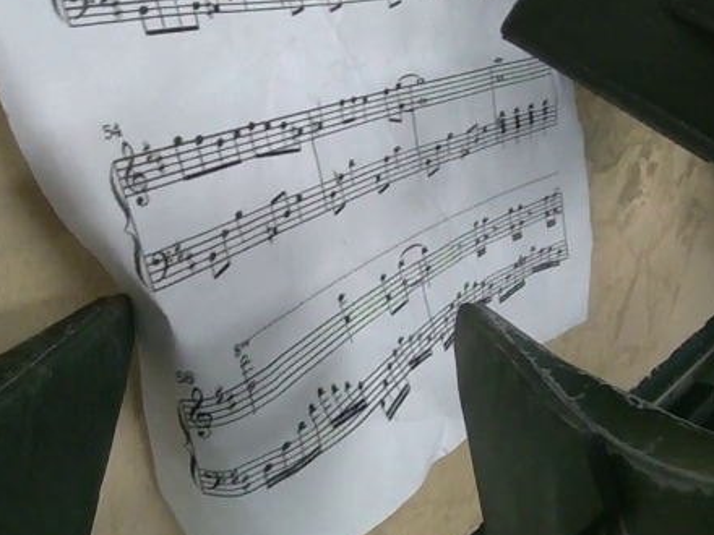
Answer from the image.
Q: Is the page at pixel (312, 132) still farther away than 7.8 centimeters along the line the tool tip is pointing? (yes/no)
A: No.
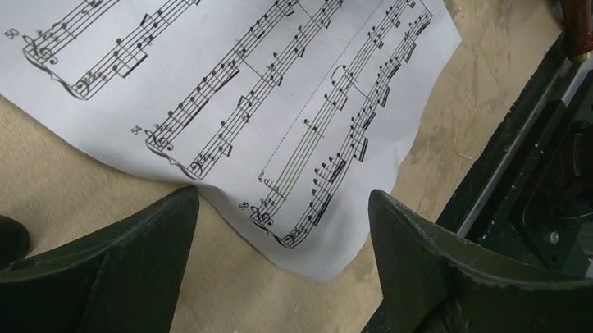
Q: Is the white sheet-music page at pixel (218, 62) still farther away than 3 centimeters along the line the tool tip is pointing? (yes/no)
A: Yes.
